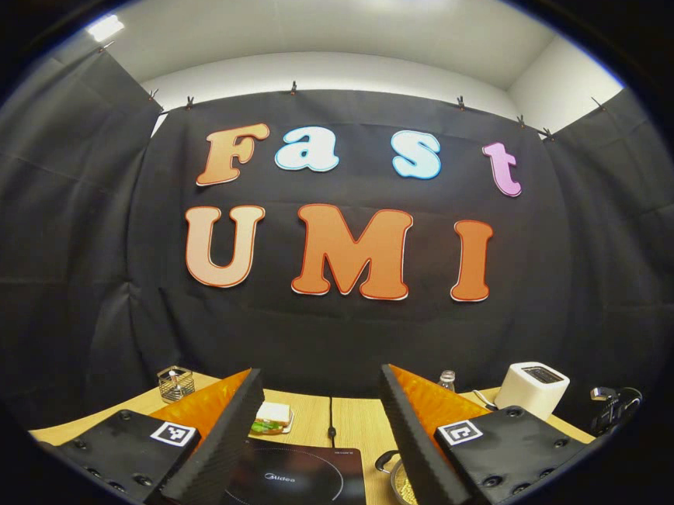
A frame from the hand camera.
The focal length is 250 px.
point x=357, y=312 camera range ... 28.5 in.
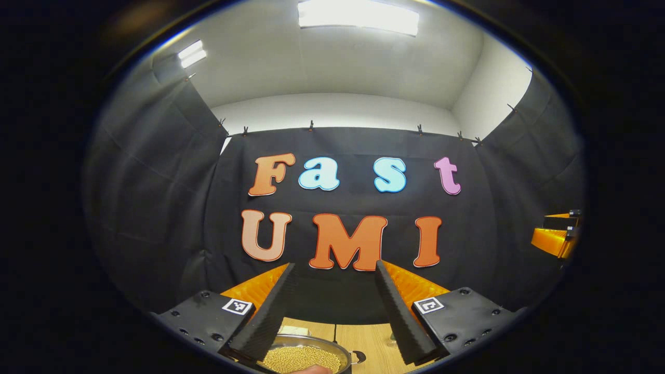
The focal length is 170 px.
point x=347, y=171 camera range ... 34.1 in.
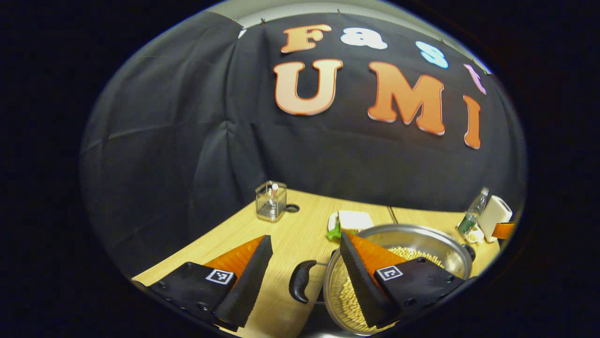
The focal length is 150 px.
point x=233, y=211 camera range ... 30.3 in.
